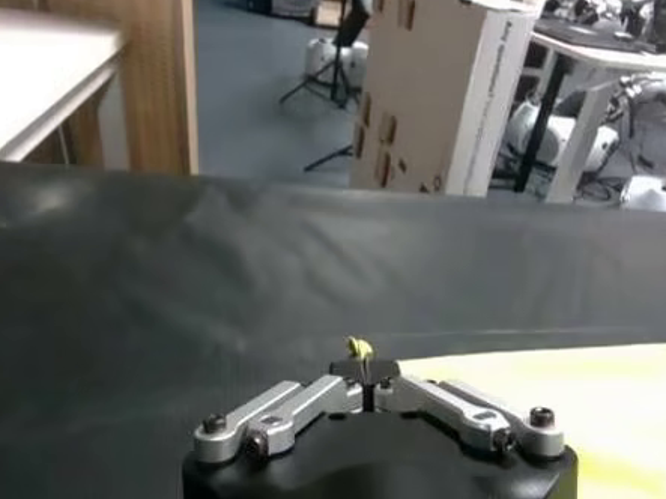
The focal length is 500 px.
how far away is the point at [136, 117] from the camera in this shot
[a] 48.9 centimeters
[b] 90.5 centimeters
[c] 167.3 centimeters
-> b
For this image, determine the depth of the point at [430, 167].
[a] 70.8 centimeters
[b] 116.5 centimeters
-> b
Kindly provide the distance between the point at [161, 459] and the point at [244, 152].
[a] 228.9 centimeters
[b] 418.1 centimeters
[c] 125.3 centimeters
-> a
